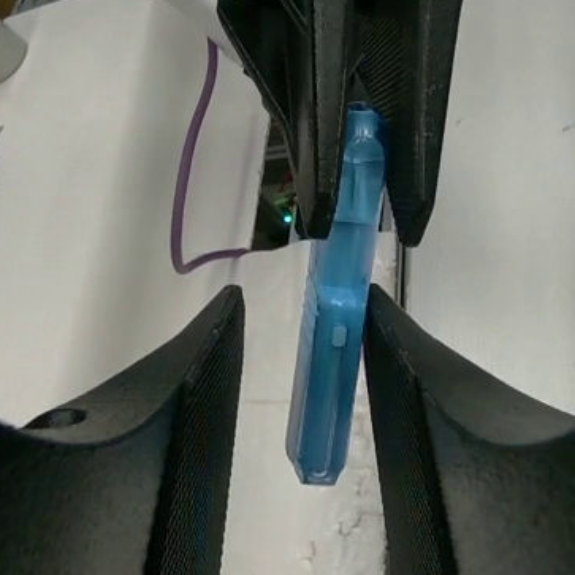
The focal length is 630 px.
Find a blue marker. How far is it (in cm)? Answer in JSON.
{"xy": [339, 258], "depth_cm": 12.2}
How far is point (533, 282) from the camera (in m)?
0.413
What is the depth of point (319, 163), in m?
0.103
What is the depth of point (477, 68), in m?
0.516
